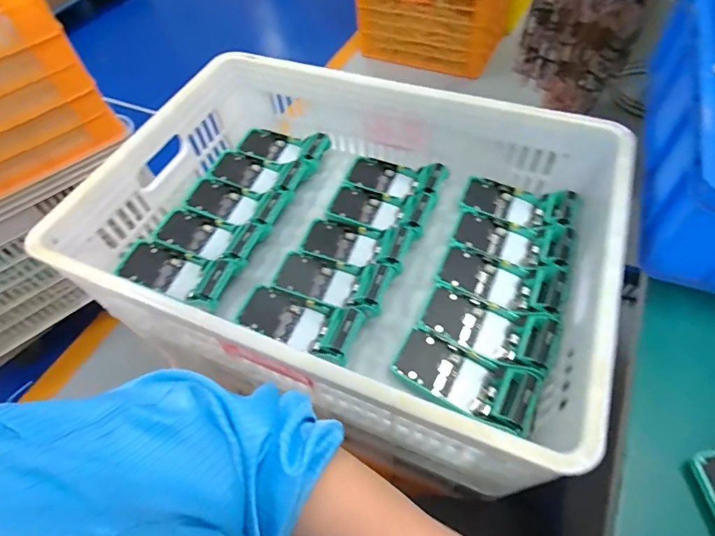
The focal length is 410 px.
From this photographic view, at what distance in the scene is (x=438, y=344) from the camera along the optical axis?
21.50 inches

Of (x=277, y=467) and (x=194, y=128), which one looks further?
(x=194, y=128)

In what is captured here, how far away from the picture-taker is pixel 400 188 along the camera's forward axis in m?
0.741

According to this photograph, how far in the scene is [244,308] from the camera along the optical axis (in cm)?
59.8

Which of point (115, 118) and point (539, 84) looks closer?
point (115, 118)

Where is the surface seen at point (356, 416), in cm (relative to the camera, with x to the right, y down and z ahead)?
(-0.1, 18.8, 52.0)

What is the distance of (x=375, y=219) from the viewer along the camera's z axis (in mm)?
699

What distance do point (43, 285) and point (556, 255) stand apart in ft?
4.033

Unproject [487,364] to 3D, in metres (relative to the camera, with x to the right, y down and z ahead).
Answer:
(0.166, 0.122, 0.524)

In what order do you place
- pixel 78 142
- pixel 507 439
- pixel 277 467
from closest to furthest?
pixel 277 467
pixel 507 439
pixel 78 142

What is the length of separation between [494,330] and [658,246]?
211 millimetres

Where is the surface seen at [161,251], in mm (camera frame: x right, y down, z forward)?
(-312, -26, 655)

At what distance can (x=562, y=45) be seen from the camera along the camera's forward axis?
126.8cm

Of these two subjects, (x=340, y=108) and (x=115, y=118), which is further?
(x=115, y=118)

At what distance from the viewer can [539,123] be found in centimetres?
57.7

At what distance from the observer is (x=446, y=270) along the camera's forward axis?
1.983ft

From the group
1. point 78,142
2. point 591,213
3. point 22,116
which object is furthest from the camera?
point 78,142

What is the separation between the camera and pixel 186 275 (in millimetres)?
648

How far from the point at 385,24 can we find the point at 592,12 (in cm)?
127.7

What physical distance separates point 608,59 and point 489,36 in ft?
2.960

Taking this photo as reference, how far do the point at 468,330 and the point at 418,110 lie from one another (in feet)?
1.163

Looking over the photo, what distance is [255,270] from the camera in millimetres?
667

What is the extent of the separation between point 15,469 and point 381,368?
0.419m
